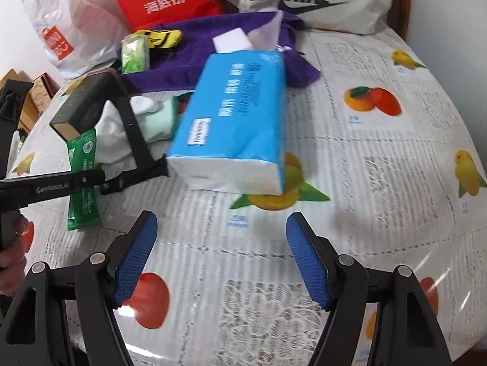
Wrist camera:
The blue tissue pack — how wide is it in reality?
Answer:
Best guess: 8.8 cm.
